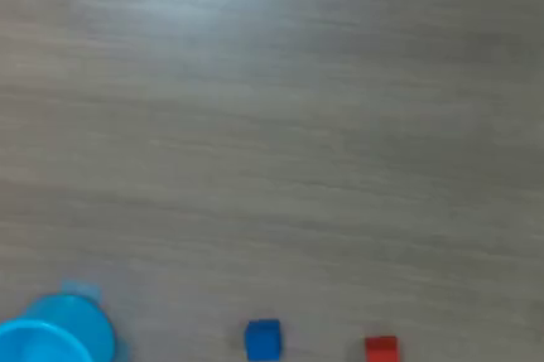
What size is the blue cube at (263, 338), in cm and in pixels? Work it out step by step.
Actual size: about 3.3 cm
Endpoints: (263, 319), (263, 361)
Size in pixels = 361 - 319 = 42 px
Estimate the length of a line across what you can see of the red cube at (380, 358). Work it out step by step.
Actual size: about 2.5 cm
Endpoints: (368, 360), (399, 357)
Size in pixels = sqrt((399 - 368)^2 + (360 - 357)^2) = 31 px
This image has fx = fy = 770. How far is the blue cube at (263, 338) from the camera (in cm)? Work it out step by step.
Distance from the camera = focal length * actual size / size in pixels = 770 * 3.3 / 42 = 60.5 cm
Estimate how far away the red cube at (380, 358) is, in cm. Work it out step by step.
Distance from the camera = focal length * actual size / size in pixels = 770 * 2.5 / 31 = 62.1 cm
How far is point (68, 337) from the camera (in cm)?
57.6
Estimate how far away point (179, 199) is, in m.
0.616
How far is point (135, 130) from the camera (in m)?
0.604
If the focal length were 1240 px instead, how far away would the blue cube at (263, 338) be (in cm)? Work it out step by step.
Distance from the camera = focal length * actual size / size in pixels = 1240 * 3.3 / 42 = 97.4 cm
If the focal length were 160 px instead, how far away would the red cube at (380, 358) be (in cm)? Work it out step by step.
Distance from the camera = focal length * actual size / size in pixels = 160 * 2.5 / 31 = 12.9 cm
